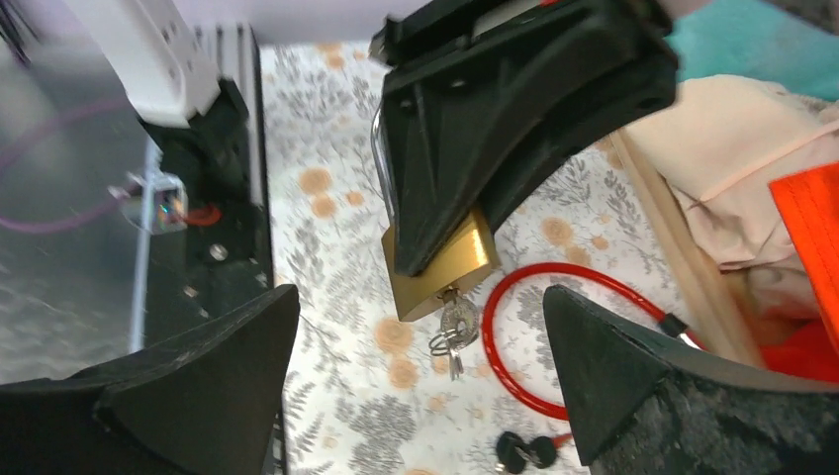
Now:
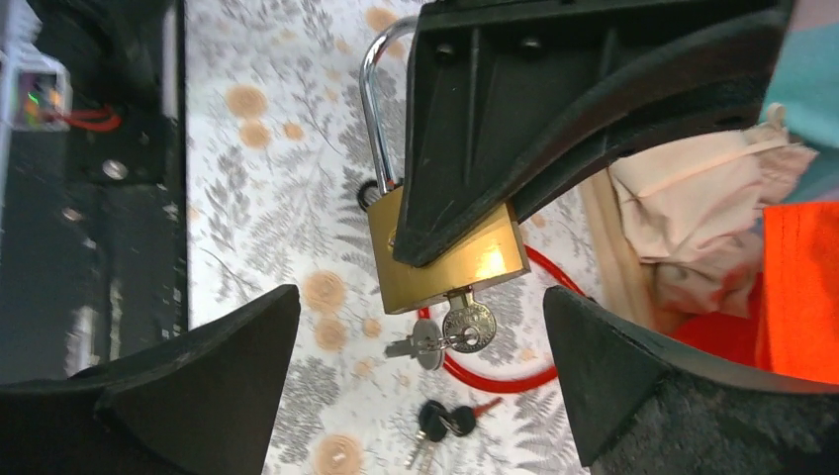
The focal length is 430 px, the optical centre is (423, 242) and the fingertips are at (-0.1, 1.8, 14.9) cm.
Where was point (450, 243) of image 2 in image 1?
[432, 251]
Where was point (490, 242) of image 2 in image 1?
[462, 245]
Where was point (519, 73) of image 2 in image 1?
[460, 107]
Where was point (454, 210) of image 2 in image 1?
[428, 224]
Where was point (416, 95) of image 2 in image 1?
[390, 142]
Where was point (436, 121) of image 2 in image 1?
[411, 158]
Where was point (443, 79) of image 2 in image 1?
[413, 126]
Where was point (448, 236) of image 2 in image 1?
[428, 245]
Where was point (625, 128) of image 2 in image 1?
[561, 131]
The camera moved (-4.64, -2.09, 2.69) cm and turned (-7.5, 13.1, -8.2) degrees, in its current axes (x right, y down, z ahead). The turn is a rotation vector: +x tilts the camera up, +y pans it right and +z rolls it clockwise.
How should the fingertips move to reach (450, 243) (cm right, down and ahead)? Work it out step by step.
Match in image 1: (432, 251)
Lens distortion: small
With the camera's turn undone = (432, 251) rotated by (7.5, -13.1, 8.2) degrees = (335, 188)
Parallax in x = 335 − 450 = -115 px
Pixels from centre = 335 − 423 = -88 px
Depth = (focal length × move right − pixels from centre × move ahead) ÷ parallax = (430 × (-4.64) − (-88) × 2.69) ÷ (-115) = (-1995.2 − (-236.72)) ÷ (-115) = -1758.48 ÷ (-115) = 15.3 cm
Right of the camera = (x − centre x) × depth ÷ focal length = (450 − 423) × 15.3 ÷ 430 = 1.0 cm
Down from the camera = (y − centre y) × depth ÷ focal length = (243 − 242) × 15.3 ÷ 430 = 0.0 cm
Offset = (right, down, depth) − fingertips = (1.0, 0.0, 15.3) − (-0.1, 1.8, 14.9) = (1.1, -1.8, 0.4) cm
Between the fingers? no
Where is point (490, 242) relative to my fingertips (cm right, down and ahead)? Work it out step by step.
Match in image 1: (462, 245)
Lens distortion: small
With the camera's turn undone = (462, 245) rotated by (7.5, -13.1, 8.2) degrees = (367, 187)
Parallax in x = 367 − 490 = -123 px
Pixels from centre = 367 − 423 = -56 px
Depth = (focal length × move right − pixels from centre × move ahead) ÷ parallax = (430 × (-4.64) − (-56) × 2.69) ÷ (-123) = (-1995.2 − (-150.64)) ÷ (-123) = -1844.56 ÷ (-123) = 15.0 cm
Right of the camera = (x − centre x) × depth ÷ focal length = (490 − 423) × 15.0 ÷ 430 = 2.3 cm
Down from the camera = (y − centre y) × depth ÷ focal length = (242 − 242) × 15.0 ÷ 430 = 0.0 cm
Offset = (right, down, depth) − fingertips = (2.3, 0.0, 15.0) − (-0.1, 1.8, 14.9) = (2.4, -1.8, 0.1) cm
Between the fingers? maybe
